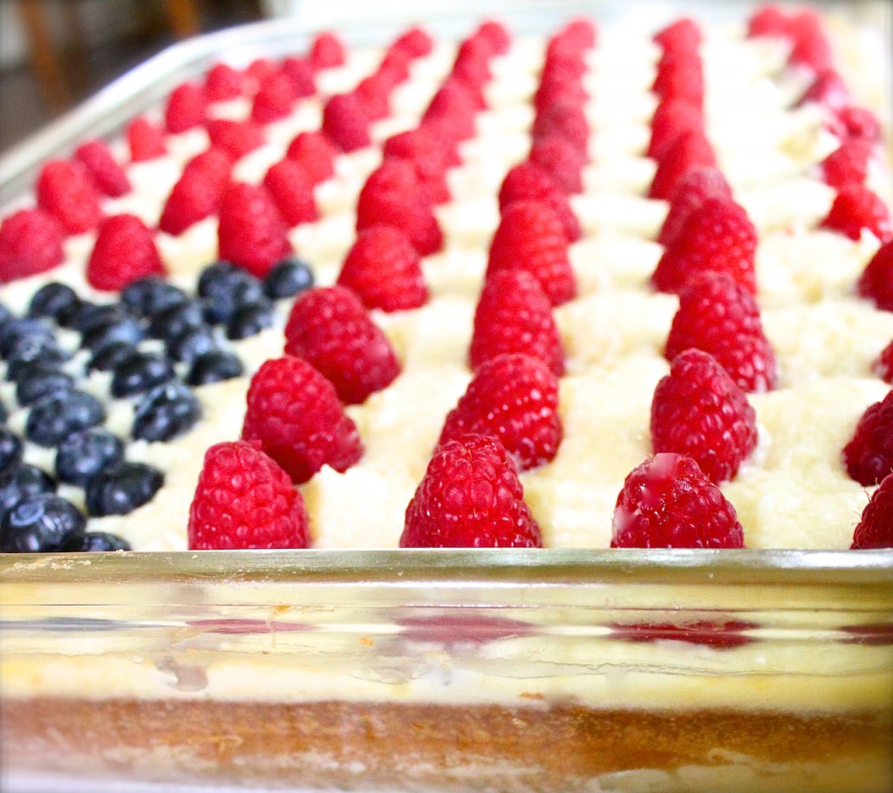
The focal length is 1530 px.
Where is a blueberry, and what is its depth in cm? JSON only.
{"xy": [63, 417], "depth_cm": 28.2}
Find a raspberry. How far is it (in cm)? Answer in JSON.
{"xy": [470, 499], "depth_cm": 22.5}
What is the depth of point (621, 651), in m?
0.213
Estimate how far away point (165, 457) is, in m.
0.274
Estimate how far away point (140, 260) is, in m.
0.341
